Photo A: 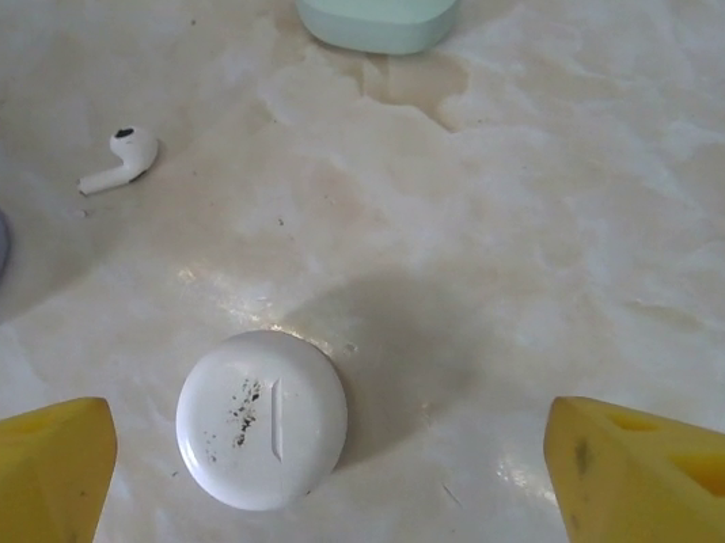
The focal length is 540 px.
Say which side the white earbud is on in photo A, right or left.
Left.
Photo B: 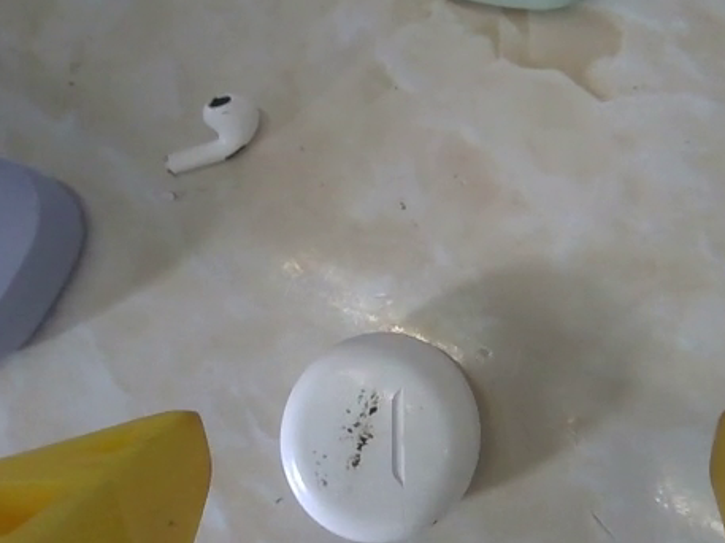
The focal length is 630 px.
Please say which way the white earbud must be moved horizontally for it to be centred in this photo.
Right.
